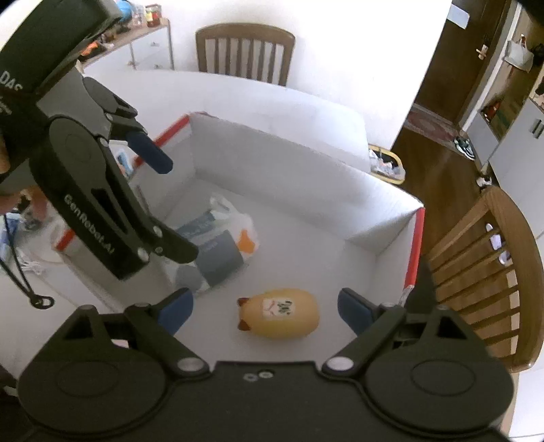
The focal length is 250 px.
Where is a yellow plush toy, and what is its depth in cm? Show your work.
Pixel: (280, 313)
Edges: (239, 314), (318, 312)
Size in pixels = √((318 − 239)² + (314 − 312)²) = 79 px
Physical size ≈ 7.2 cm
Depth = focal length × physical size / size in pixels = 250 × 7.2 / 79 = 22.8 cm
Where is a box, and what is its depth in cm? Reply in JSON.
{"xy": [333, 227], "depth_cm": 29.9}
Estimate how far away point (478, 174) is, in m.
1.77
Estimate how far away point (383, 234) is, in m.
0.27
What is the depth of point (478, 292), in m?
0.47
